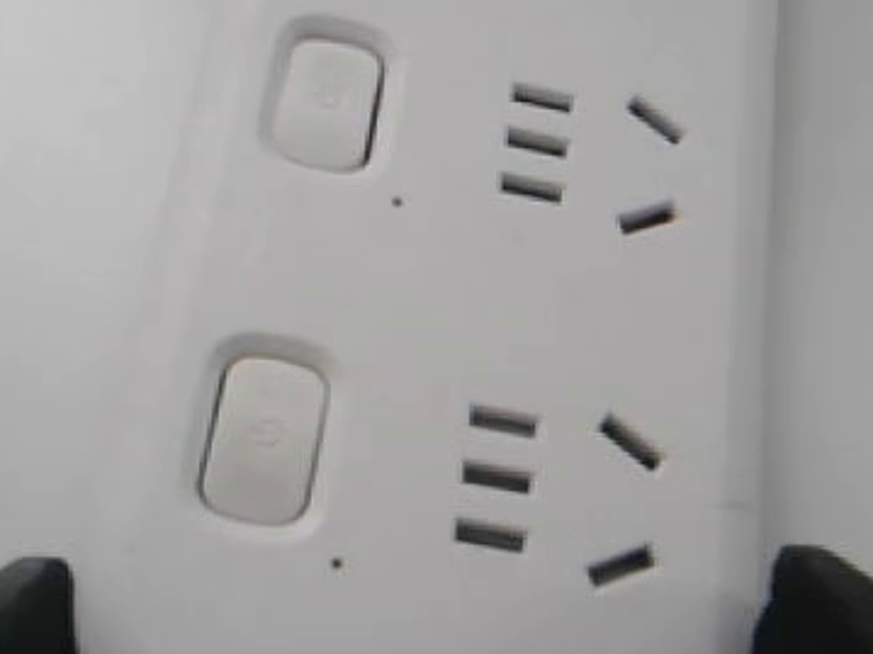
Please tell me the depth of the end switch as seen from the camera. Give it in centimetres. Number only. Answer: 12.3
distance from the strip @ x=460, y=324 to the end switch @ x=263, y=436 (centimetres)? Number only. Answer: 2.5
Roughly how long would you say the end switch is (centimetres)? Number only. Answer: 1.8
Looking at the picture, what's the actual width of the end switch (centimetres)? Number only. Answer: 1.1
